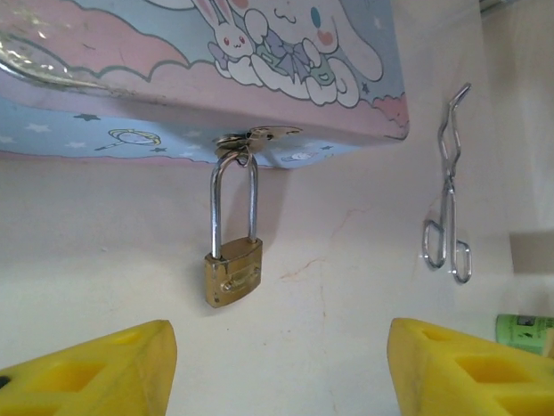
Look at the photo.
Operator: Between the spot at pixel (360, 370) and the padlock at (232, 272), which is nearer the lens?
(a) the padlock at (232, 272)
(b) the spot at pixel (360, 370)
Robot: a
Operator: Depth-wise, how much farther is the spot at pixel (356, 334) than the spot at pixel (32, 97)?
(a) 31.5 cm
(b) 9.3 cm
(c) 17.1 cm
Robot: c
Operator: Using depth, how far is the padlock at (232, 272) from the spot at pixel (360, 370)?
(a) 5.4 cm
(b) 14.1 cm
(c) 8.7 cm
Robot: b
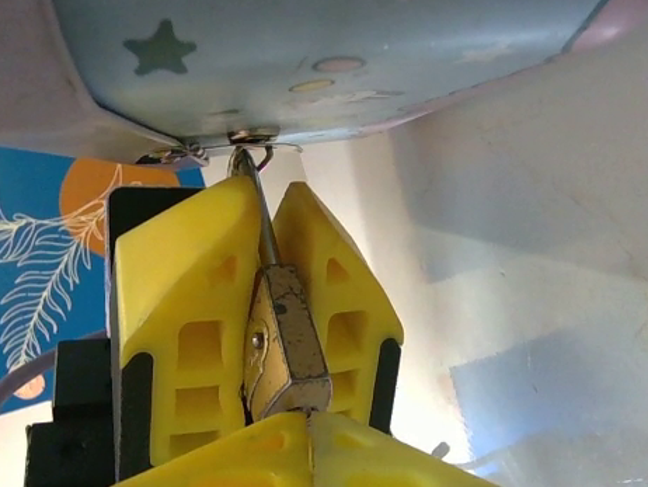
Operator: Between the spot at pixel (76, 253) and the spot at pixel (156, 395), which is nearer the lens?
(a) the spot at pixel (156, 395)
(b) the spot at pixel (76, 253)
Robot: a
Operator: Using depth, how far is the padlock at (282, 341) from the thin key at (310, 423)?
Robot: 1.5 cm
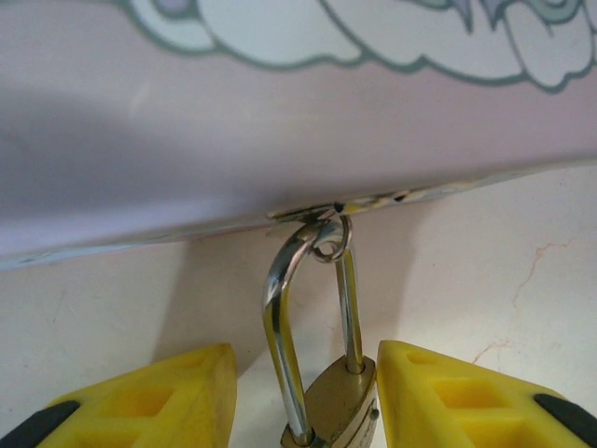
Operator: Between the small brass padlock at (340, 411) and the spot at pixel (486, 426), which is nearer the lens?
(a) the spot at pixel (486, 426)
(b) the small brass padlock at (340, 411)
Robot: a
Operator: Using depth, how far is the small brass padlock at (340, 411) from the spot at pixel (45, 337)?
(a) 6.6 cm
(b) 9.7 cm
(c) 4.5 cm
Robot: a
